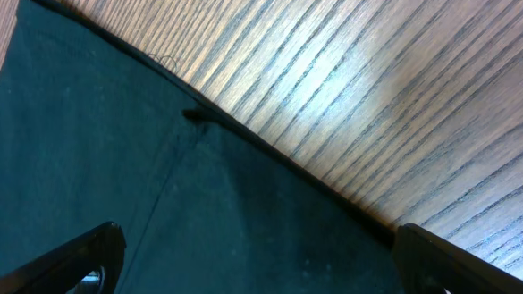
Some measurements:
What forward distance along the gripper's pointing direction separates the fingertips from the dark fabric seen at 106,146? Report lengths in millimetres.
It's 101 mm.

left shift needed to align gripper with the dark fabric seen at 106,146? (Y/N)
Y

